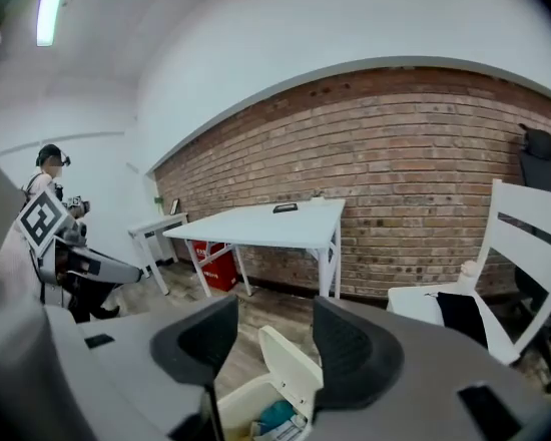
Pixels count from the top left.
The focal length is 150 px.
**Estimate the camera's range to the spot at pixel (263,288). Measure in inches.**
49.8 in.

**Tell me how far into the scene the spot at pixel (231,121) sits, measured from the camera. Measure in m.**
Estimated at 0.987 m.

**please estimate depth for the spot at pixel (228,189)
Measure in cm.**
It's 116.8 cm away.

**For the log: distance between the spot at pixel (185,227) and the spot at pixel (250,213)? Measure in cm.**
33.6 cm

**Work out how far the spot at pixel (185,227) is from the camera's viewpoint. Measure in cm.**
About 69.1 cm from the camera.

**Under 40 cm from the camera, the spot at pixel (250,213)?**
No.

